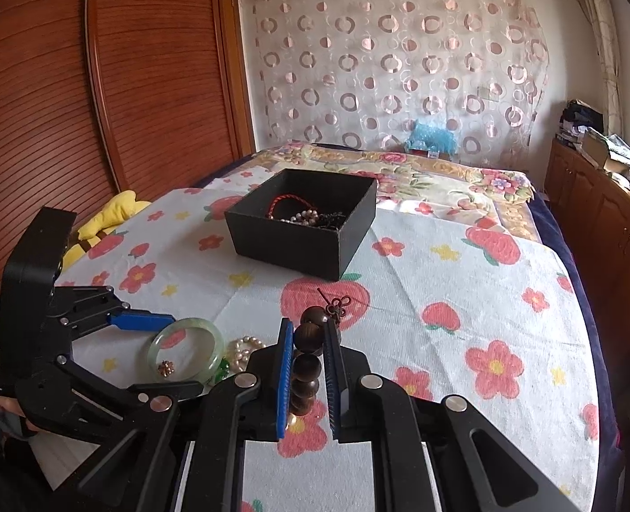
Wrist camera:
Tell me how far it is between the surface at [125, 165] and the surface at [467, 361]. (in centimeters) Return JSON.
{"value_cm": 108.2}
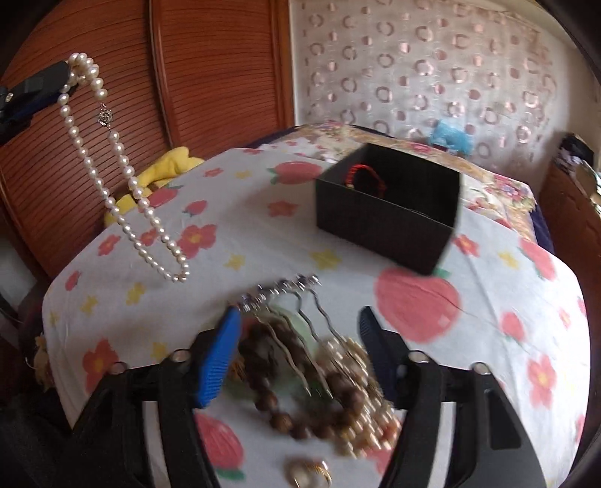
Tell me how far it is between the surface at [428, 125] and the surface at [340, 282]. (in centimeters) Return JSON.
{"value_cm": 199.8}
